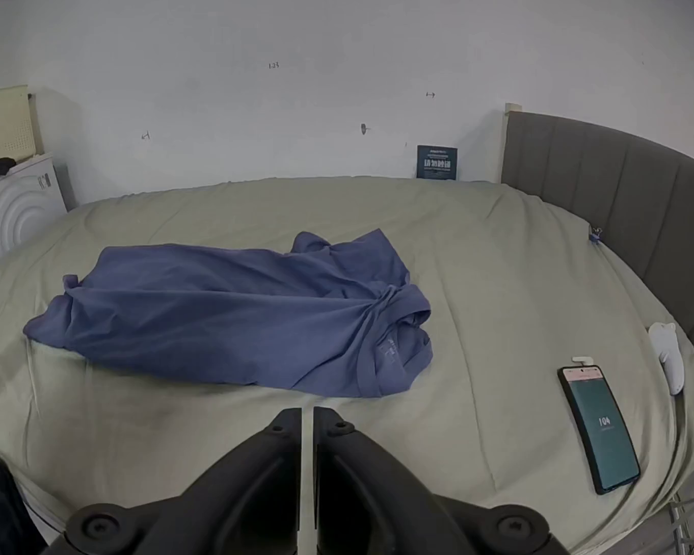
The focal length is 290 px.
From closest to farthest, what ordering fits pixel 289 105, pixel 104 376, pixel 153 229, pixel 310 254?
pixel 104 376 → pixel 310 254 → pixel 153 229 → pixel 289 105

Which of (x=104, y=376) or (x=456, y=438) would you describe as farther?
(x=104, y=376)

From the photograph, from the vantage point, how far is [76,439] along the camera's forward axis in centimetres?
17.8

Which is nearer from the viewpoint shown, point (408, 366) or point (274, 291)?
point (408, 366)

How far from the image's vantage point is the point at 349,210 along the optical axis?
2.314ft

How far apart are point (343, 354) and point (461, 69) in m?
1.218

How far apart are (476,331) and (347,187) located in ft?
2.274

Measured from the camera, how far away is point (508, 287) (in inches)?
16.84

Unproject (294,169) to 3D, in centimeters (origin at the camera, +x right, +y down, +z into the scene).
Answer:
(-21.3, -45.8, 115.3)

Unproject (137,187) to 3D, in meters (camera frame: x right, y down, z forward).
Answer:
(-1.024, -0.467, 1.141)

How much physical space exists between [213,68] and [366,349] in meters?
1.244

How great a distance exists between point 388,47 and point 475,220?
2.647 ft

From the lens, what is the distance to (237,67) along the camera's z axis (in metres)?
0.909

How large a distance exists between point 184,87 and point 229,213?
0.770 m

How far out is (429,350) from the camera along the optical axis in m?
0.310

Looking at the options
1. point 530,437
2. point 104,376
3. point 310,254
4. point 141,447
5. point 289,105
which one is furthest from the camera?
point 289,105

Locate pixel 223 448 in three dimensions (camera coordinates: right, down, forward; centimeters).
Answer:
(-10.8, 15.6, 21.5)

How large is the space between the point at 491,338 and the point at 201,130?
127.8 cm

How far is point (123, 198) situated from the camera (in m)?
1.001

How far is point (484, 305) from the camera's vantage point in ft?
1.288

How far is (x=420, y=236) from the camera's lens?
56.8 centimetres

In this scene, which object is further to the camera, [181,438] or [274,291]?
[274,291]

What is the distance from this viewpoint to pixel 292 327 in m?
0.321
